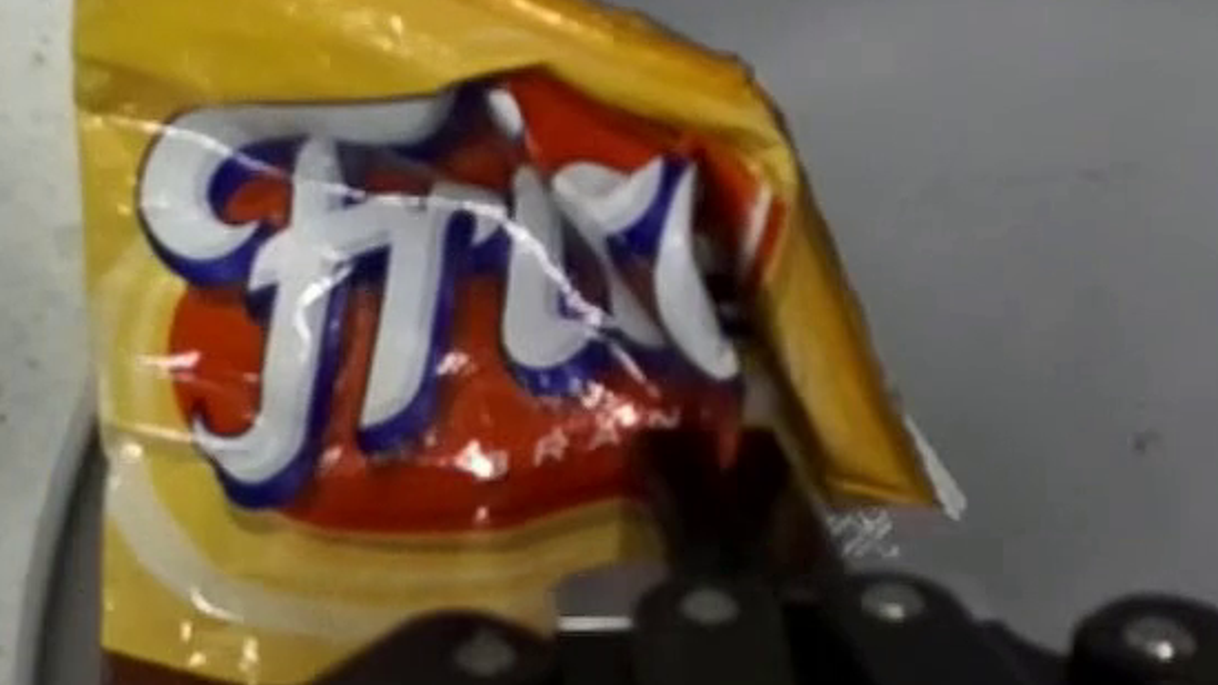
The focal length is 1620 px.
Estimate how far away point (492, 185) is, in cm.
15.0
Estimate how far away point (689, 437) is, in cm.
15.0
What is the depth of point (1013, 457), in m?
0.22
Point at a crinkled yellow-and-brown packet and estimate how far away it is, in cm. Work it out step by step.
Position in the image: (455, 227)
Opposite edges: (95, 323), (758, 86)
Size in pixels = √((758 − 95)² + (323 − 86)²) = 704 px
Physical size ≈ 6.6 cm
Distance = focal length × physical size / size in pixels = 1620 × 6.6 / 704 = 15.2 cm
